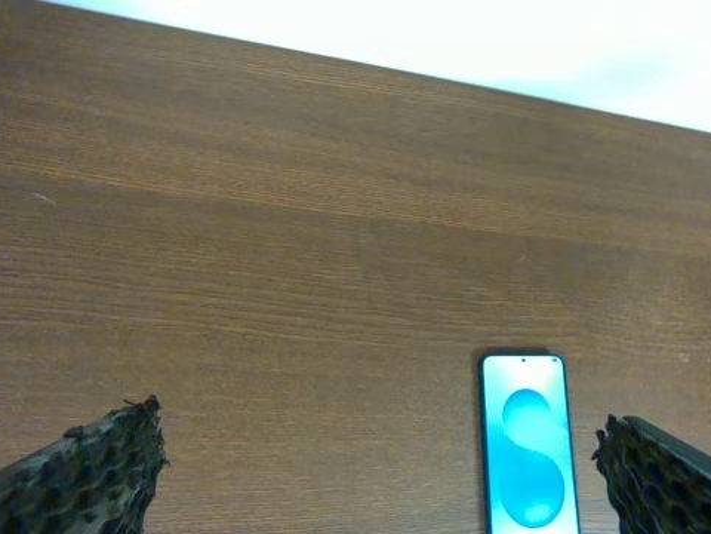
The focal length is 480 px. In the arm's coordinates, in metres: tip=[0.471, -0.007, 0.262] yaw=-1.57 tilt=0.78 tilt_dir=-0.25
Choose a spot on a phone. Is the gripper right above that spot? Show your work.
Phone: at (523, 377)
Spot straight below the gripper: (299, 420)
Gap right in the picture ≈ 0.178 m
Gap up in the picture ≈ 0.035 m
Picture right, in the arm's axes = (cos(yaw), sin(yaw)) = (cos(-1.57), sin(-1.57)) = (0.001, -1.000)
Picture up, in the arm's axes = (-sin(yaw), cos(yaw)) = (1.000, 0.001)
Move = gap right × picture right + gap up × picture up = 0.178 × (0.001, -1.000) + 0.035 × (1.000, 0.001) = (0.035, -0.178) m
Goal = tip + move = (0.471, -0.007) + (0.035, -0.178) = (0.506, -0.185) m
Distance to move = √(0.035² + (-0.178)²) = 0.181 m
Lined up (within 0.02 m)? 0.181 ≥ 0.02, so no
